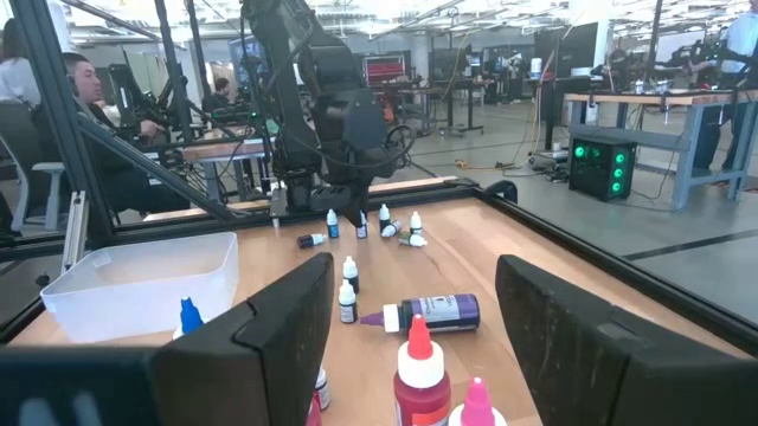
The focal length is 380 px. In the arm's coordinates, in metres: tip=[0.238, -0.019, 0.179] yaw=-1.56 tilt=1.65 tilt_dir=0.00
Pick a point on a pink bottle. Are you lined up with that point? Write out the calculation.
Pink bottle: at (422, 379)
Going straight down, the gripper lands: below the picture
Error right in the picture ≈ 0.006 m
Error up in the picture ≈ 0.081 m
Picture right, in the arm's axes = (cos(yaw), sin(yaw)) = (cos(-1.56), sin(-1.56)) = (0.011, -1.000)
Picture up, in the arm's axes = (-sin(yaw), cos(yaw)) = (1.000, 0.011)
Move = error right × picture right + error up × picture up = 0.006 × (0.011, -1.000) + 0.081 × (1.000, 0.011) = (0.081, -0.005) m
New position = tip + move = (0.238, -0.019) + (0.081, -0.005) = (0.319, -0.024) m
Distance to move = √(0.081² + (-0.005)²) = 0.081 m
Lined up (within 0.02 m)? 0.081 ≥ 0.02, so no
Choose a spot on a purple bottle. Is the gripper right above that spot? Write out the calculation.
Purple bottle: at (448, 311)
Going straight down, the gripper lands: below the picture
Error right in the picture ≈ 0.047 m
Error up in the picture ≈ 0.238 m
Picture right, in the arm's axes = (cos(yaw), sin(yaw)) = (cos(-1.56), sin(-1.56)) = (0.011, -1.000)
Picture up, in the arm's axes = (-sin(yaw), cos(yaw)) = (1.000, 0.011)
Move = error right × picture right + error up × picture up = 0.047 × (0.011, -1.000) + 0.238 × (1.000, 0.011) = (0.239, -0.044) m
New position = tip + move = (0.238, -0.019) + (0.239, -0.044) = (0.477, -0.063) m
Distance to move = √(0.239² + (-0.044)²) = 0.243 m
Lined up (within 0.02 m)? 0.243 ≥ 0.02, so no
